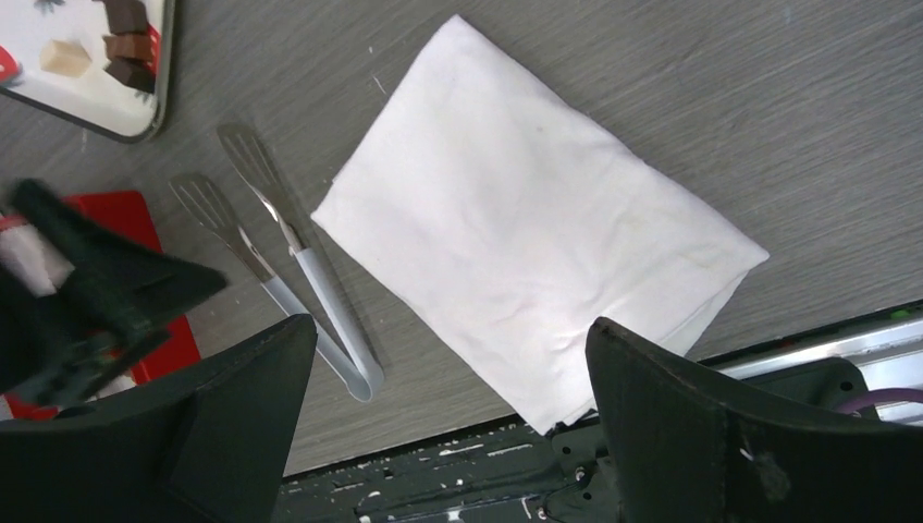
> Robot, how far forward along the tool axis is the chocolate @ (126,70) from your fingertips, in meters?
0.276 m
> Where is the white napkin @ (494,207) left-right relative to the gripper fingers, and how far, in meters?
0.029 m right
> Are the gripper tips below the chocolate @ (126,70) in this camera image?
yes
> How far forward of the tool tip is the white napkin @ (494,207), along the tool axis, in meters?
0.148 m
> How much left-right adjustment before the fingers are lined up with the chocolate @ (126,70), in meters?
0.257 m left
